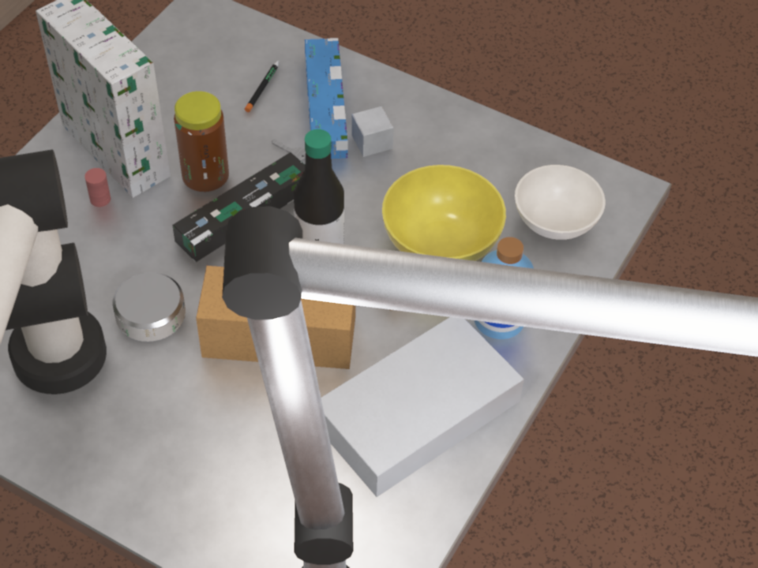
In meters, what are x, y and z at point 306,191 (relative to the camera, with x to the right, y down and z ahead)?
(-0.084, -0.108, 1.571)

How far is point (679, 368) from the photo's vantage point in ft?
8.15

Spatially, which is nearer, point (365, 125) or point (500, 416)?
point (500, 416)

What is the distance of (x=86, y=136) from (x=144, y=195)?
112 millimetres

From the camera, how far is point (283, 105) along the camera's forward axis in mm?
1879

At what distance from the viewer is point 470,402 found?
1.53 metres

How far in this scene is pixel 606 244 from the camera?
5.709ft

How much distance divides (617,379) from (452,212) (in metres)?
0.83

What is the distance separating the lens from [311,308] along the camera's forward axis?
1566 millimetres

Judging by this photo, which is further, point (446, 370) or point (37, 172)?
point (446, 370)

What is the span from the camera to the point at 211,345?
159.6 cm

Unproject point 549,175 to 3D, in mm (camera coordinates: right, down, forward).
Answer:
(223, -142, 1769)

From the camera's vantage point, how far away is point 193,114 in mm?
1681

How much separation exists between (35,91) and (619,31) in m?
1.29

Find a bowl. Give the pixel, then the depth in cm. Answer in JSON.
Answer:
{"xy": [559, 201], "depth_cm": 177.6}

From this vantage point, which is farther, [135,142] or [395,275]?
[135,142]

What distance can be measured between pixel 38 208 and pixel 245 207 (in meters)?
0.37

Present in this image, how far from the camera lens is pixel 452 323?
159.8 cm
